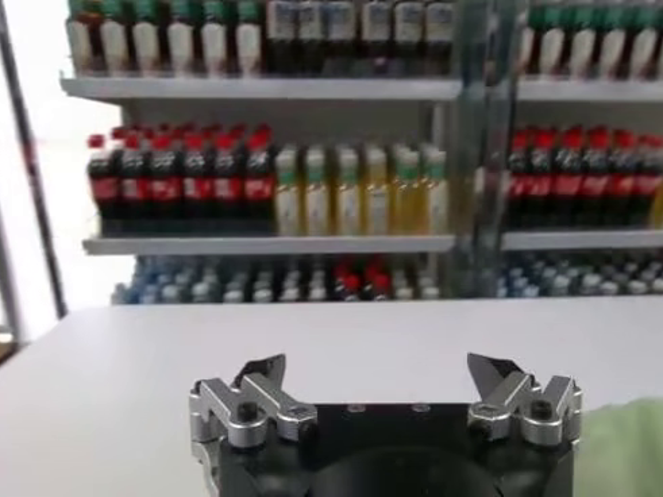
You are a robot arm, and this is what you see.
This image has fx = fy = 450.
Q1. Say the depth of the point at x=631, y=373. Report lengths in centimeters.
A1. about 41.2cm

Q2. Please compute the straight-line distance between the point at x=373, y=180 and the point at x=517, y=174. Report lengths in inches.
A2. about 13.9in

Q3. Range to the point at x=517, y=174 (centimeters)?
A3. about 106.1cm

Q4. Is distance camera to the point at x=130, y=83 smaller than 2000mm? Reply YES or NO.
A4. YES

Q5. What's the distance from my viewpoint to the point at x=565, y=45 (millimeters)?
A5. about 1026mm

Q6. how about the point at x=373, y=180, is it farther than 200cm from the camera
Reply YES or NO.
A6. NO

